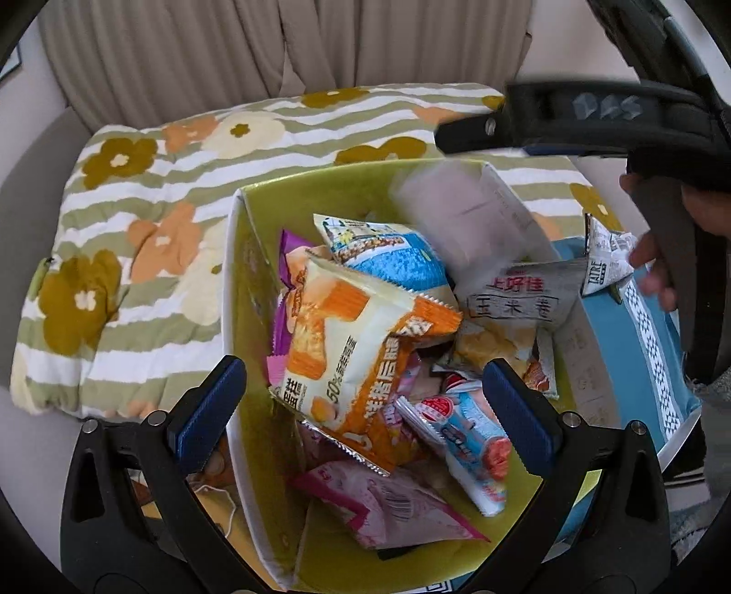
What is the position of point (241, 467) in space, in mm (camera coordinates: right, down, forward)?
(-69, 103, 121)

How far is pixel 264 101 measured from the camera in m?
0.910

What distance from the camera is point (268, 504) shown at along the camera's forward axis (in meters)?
0.124

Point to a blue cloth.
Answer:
[648,338]

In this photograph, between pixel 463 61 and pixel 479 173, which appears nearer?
pixel 479 173

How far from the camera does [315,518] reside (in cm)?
16.9

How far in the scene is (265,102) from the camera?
913 millimetres

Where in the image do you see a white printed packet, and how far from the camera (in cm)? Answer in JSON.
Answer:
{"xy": [605, 256], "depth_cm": 28.9}

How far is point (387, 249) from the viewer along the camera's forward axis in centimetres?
20.0

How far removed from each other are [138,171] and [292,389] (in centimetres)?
92.8

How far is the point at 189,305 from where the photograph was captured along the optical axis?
1.656 ft

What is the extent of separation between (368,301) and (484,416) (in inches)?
4.87

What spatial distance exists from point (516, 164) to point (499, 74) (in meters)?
0.723

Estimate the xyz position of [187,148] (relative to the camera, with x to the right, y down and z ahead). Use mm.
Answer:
(-623, -470, 759)

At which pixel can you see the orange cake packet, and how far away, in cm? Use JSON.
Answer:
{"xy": [352, 361], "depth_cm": 15.2}

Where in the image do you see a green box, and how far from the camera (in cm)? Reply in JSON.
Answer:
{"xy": [256, 293], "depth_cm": 22.5}

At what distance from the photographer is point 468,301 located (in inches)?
8.12

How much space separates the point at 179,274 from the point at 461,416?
2.055 ft

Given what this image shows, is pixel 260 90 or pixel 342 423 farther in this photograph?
pixel 260 90

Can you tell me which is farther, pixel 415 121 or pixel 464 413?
pixel 415 121

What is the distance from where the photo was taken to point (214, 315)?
496mm
